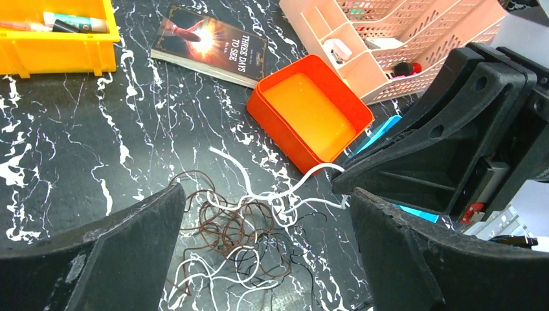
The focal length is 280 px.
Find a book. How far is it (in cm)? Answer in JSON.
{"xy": [199, 42], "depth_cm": 52.3}
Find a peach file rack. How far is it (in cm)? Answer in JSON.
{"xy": [435, 25], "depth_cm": 63.2}
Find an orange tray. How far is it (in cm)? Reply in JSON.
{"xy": [303, 106], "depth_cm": 56.6}
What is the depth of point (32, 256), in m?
0.055
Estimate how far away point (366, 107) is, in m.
0.553
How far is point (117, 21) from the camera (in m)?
0.489
